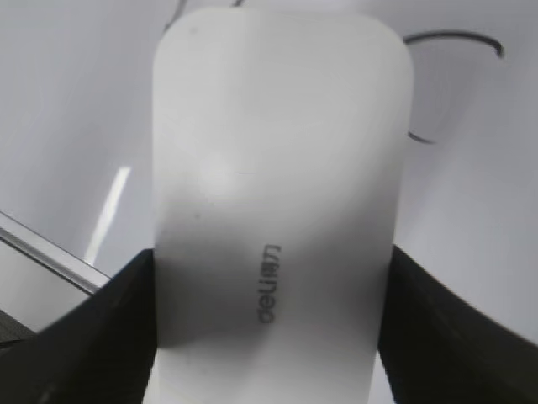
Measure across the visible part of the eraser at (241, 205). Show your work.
Real size ≈ 6.3 cm
Opposite edges: (156, 205), (396, 207)
Size in pixels = sqrt((396 - 156)^2 + (207 - 205)^2) = 240 px
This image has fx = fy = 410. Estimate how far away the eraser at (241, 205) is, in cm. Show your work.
Distance from the camera = focal length * real size / size in pixels = 410 * 6.3 / 240 = 10.8 cm
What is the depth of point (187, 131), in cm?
10.5
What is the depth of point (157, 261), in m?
0.105
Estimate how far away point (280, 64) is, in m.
0.102
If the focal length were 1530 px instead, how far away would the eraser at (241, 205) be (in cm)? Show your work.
Distance from the camera = focal length * real size / size in pixels = 1530 * 6.3 / 240 = 40.2 cm
